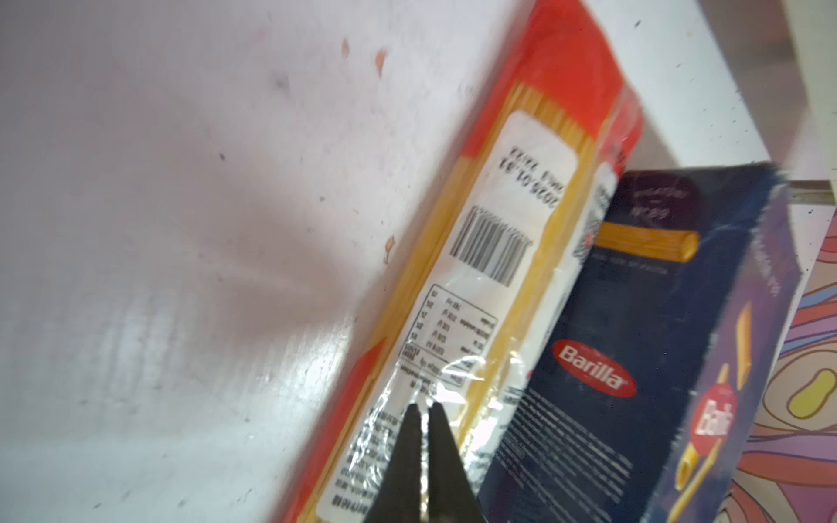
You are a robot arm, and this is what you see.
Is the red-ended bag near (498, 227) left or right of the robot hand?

right

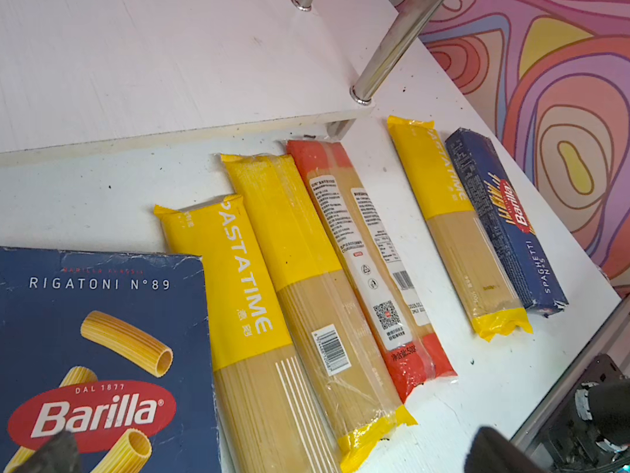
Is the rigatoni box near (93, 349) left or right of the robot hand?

left

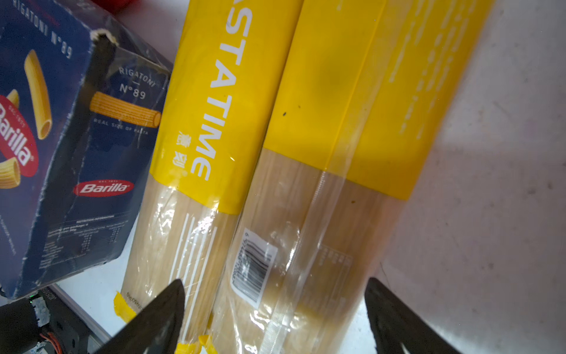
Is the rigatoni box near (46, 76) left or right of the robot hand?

left

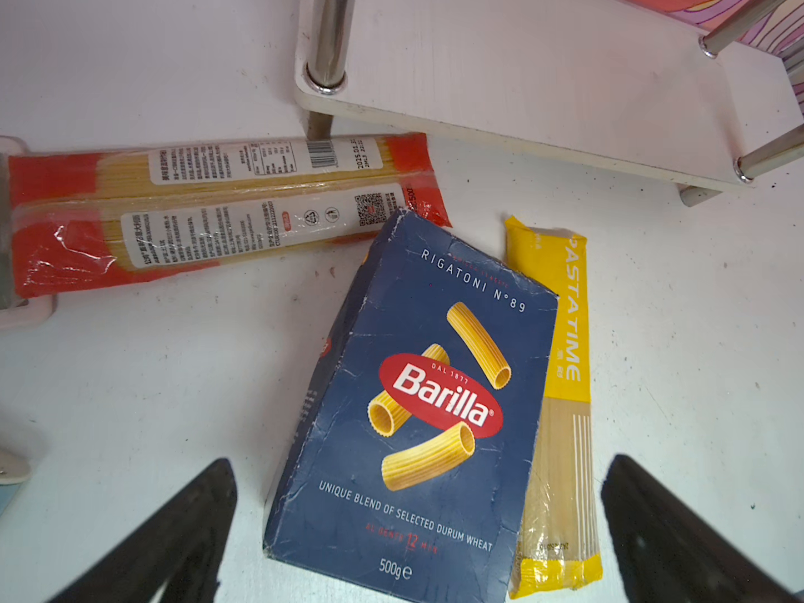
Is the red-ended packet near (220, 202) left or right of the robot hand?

left

